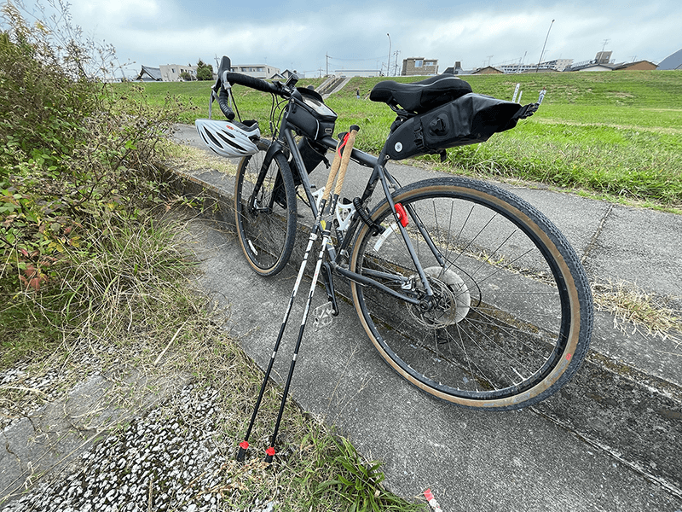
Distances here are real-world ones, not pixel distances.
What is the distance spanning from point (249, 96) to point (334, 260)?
1959 cm

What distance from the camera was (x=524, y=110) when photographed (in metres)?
1.05

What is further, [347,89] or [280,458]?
[347,89]

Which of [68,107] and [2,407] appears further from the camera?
[68,107]

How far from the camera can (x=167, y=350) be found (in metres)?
1.84

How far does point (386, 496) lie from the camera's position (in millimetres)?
1164

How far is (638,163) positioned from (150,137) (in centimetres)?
516

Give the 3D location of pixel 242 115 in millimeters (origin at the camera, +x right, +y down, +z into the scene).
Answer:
(-2410, -3432, 7180)

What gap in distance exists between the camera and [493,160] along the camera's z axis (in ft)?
11.5

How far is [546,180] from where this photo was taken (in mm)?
3266

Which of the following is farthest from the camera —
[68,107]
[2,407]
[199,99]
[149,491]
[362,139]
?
[199,99]

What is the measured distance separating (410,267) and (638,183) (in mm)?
2841

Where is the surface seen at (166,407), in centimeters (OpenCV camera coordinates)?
(-92, 80, 154)

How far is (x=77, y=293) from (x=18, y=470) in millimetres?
1035

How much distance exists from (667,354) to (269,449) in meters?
1.69

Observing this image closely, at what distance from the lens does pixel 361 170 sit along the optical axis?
3963mm

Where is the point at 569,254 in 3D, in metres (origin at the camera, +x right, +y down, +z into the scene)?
(0.83, 0.00, 1.07)

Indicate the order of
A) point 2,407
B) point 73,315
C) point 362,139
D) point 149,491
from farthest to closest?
point 362,139
point 73,315
point 2,407
point 149,491

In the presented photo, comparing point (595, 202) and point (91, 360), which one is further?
point (595, 202)

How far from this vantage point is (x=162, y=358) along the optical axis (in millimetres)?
1795

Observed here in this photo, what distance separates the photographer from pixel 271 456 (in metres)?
1.25

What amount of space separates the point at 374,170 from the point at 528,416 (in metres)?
1.45

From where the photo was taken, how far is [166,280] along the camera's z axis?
2338 mm
